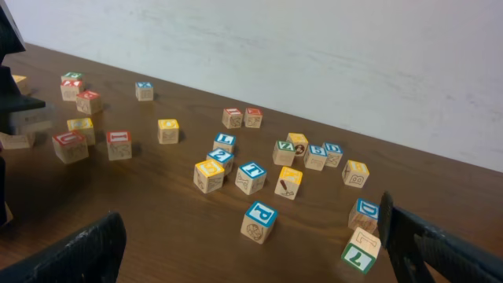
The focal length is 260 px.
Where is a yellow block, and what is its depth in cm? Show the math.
Position in the image: (292, 175)
Edge pixels: (281, 171), (301, 179)
Size in pixels = √((301 − 281)² + (179 − 171)²) = 22 px
Physical size ≈ 3.1 cm
Depth = focal length × physical size / size in pixels = 260 × 3.1 / 22 = 36.6 cm
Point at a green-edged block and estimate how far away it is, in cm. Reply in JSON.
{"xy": [355, 256], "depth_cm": 28.5}
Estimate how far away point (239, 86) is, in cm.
62.0
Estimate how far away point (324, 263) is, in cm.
28.8
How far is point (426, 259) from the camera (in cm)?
7.3
